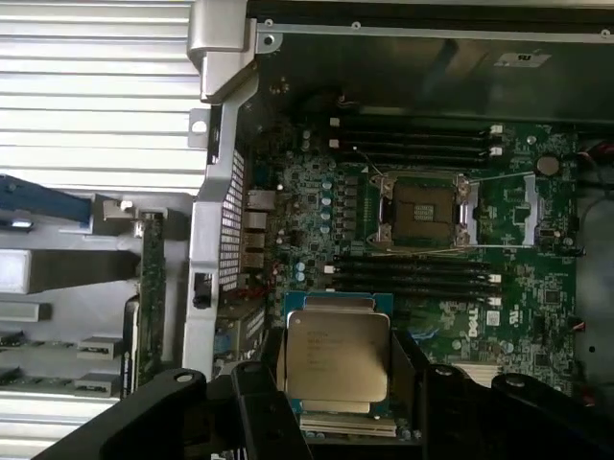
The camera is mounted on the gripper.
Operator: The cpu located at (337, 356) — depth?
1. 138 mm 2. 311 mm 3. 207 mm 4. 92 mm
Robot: 1.
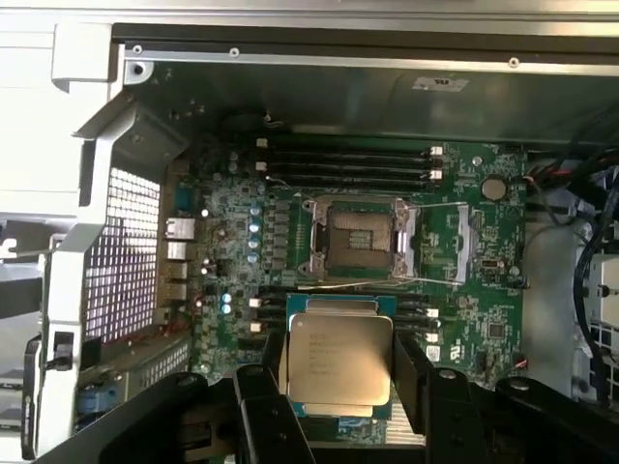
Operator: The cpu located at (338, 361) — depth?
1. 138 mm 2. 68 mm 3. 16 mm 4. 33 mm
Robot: 1.
